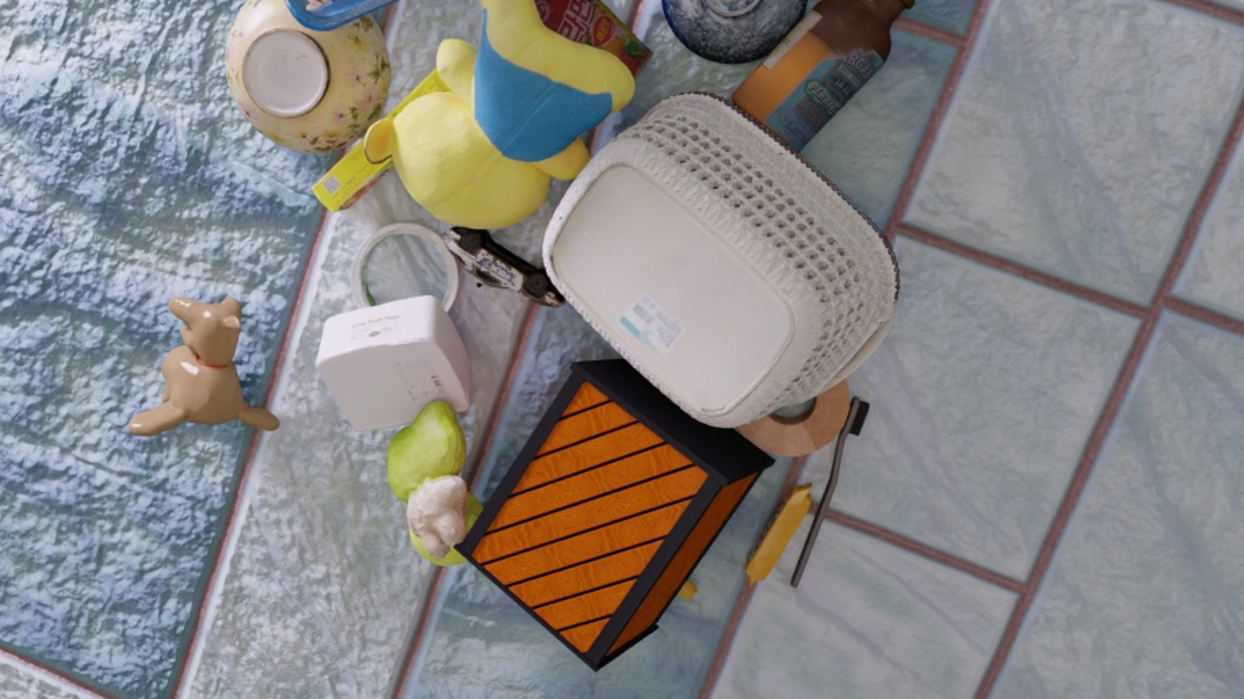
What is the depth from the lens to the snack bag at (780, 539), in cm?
100.8
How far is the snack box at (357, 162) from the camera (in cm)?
102.5
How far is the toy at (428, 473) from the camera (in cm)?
98.8
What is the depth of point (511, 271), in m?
0.995
